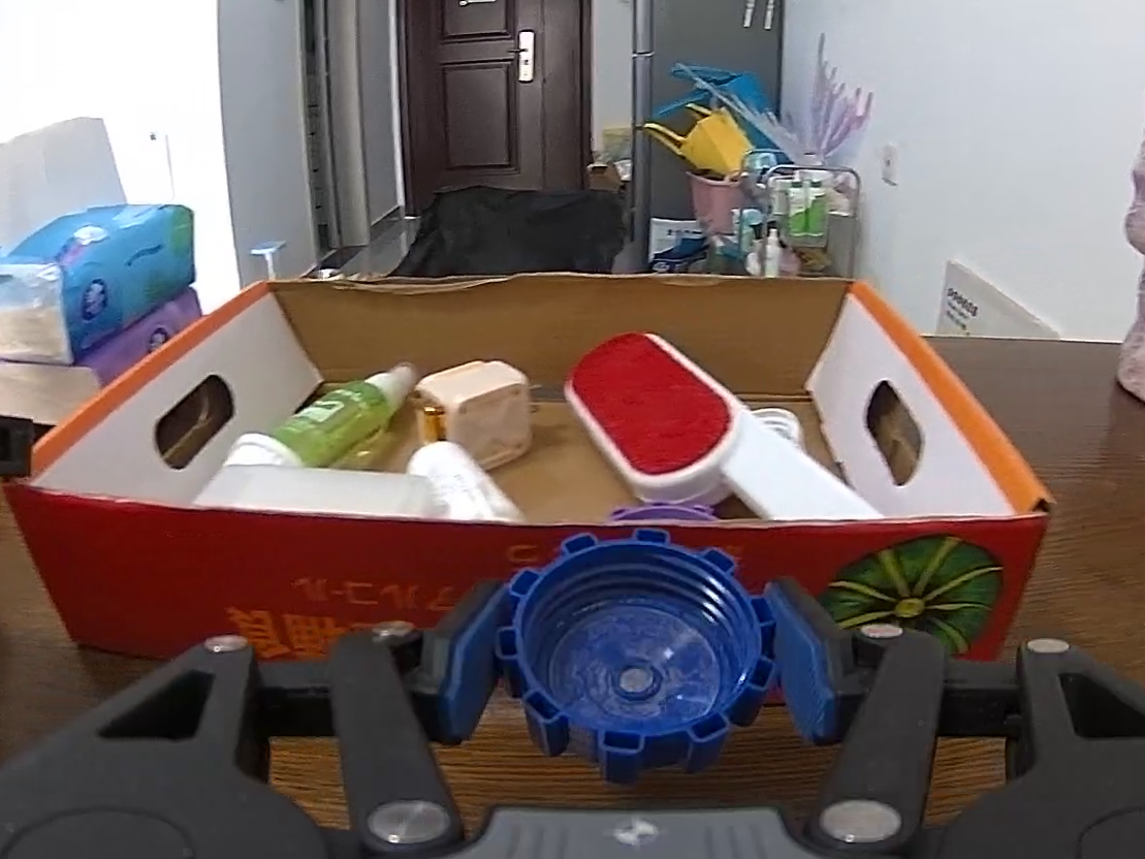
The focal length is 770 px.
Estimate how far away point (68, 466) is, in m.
0.219
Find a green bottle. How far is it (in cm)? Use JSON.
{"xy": [352, 412], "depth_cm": 33.3}
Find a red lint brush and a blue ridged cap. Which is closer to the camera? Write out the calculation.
Red lint brush: pixel (673, 432), depth ≈ 30.3 cm
Blue ridged cap: pixel (633, 650), depth ≈ 13.2 cm
Comparison: 13.2 < 30.3
Closer to the camera: blue ridged cap
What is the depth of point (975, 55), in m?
1.190
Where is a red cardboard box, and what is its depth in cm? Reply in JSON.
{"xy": [146, 575], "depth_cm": 19.6}
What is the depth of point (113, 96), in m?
2.065
